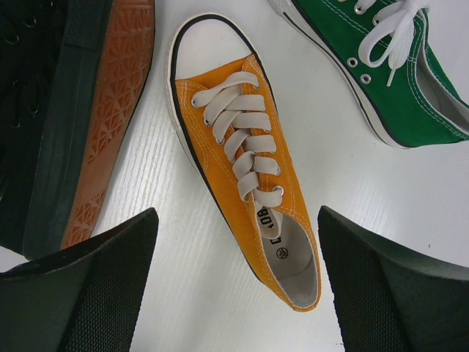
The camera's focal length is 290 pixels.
If someone said the orange shoe at (222, 108) is to the right of the dark shoe at (77, 55) in this photo, would they be wrong? Answer: no
Which direction, left or right in the image, do you nudge the dark shoe at (77, 55) to move it farther from the orange shoe at (222, 108)? Answer: left
